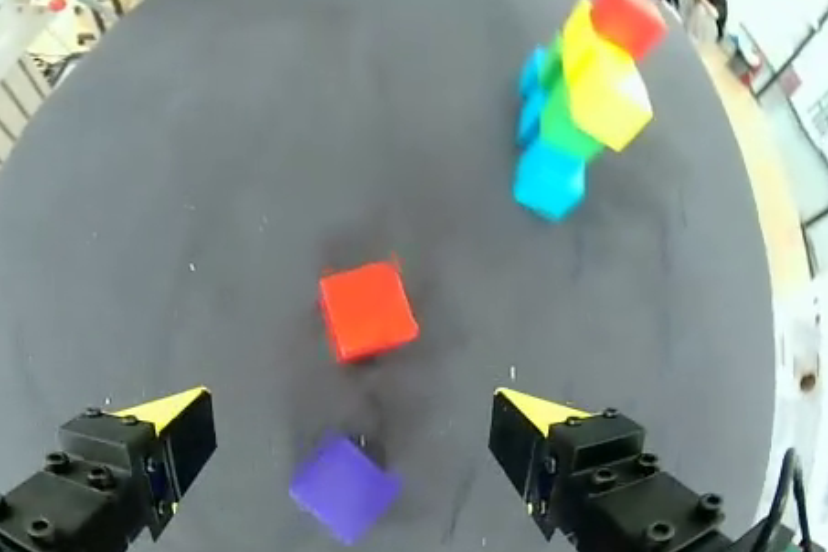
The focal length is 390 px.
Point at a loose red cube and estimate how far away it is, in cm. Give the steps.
Pixel: (368, 311)
Opposite edges: (353, 270), (380, 353)
Size in the image = sqrt((380 - 353)^2 + (353 - 270)^2) = 87 px
Actual size: about 3.4 cm
Distance from the camera = focal length * actual size / size in the image = 390 * 3.4 / 87 = 15.2 cm
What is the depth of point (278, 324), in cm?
16.9
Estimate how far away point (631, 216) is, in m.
0.220
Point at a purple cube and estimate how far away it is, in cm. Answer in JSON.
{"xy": [344, 487], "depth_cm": 12.0}
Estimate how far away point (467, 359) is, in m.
0.173
